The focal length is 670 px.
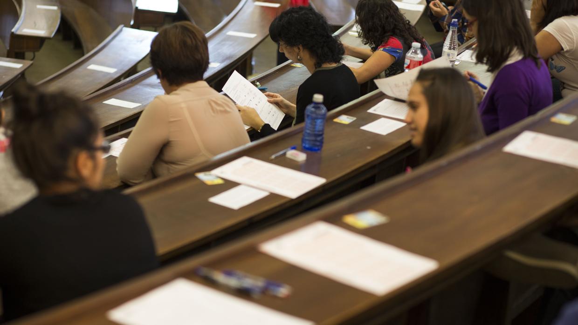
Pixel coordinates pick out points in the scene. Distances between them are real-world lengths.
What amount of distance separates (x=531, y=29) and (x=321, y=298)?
201 cm

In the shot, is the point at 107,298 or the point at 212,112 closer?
the point at 107,298

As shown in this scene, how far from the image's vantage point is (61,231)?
4.94 feet

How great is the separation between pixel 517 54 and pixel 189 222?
1683mm

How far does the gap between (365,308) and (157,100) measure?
4.66 ft

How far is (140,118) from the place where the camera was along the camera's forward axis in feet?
8.50

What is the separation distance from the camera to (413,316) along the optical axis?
207 centimetres

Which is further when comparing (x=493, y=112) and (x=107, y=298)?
(x=493, y=112)

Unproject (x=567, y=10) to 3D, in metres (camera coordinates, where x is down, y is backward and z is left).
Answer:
(-0.82, -3.65, -1.51)

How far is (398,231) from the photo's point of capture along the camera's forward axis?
1758 mm

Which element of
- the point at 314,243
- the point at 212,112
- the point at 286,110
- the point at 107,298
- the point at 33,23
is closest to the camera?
the point at 107,298

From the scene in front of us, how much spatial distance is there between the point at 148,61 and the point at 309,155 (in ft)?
17.5

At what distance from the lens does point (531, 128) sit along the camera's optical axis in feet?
8.33

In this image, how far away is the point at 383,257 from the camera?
1.62m

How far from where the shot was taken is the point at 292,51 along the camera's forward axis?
3.51m

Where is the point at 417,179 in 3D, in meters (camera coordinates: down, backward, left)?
(0.05, -2.05, -0.39)

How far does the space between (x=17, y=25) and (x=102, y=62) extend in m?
1.57

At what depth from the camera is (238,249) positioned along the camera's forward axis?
1.63 meters

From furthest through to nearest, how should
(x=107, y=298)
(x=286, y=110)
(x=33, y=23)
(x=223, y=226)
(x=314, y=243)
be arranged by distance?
(x=33, y=23), (x=286, y=110), (x=223, y=226), (x=314, y=243), (x=107, y=298)

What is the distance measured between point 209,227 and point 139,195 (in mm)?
335

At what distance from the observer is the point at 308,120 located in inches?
111

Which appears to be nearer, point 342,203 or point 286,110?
point 342,203

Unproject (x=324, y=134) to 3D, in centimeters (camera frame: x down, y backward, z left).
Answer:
(-12, -295, -16)
